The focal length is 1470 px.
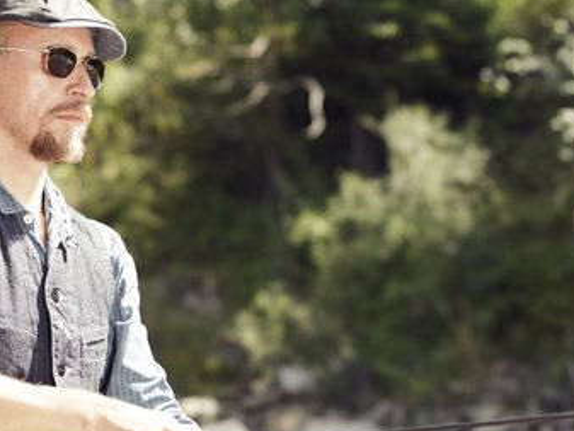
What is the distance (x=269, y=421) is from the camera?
16952mm

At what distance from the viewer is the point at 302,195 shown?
20.4m

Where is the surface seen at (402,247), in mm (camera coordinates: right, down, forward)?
(1319, 368, 16753)

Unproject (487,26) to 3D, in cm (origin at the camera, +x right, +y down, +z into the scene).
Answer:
(264, -248, 1936)

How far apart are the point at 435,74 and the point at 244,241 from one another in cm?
368

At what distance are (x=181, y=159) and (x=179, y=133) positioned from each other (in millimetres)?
394

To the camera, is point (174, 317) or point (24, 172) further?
point (174, 317)

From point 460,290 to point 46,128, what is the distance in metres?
14.3

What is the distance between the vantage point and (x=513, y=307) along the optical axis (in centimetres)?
1708

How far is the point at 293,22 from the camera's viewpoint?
1968 centimetres

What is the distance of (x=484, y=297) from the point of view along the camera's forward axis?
16.7 m

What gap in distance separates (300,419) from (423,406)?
1401 mm

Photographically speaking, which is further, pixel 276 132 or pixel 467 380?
pixel 276 132

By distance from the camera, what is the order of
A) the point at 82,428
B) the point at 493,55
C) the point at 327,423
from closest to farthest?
the point at 82,428, the point at 327,423, the point at 493,55

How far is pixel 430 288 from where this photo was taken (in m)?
16.3

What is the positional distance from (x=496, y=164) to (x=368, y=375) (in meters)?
3.38

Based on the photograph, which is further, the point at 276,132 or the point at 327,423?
the point at 276,132

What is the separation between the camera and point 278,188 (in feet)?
68.5

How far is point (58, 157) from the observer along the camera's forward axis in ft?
8.85

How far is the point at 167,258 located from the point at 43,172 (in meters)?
18.4

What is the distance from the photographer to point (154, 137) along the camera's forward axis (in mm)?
21549

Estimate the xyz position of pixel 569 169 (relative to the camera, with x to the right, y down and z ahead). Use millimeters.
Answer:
(3351, -547, 17384)

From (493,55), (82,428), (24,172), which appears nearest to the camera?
(82,428)
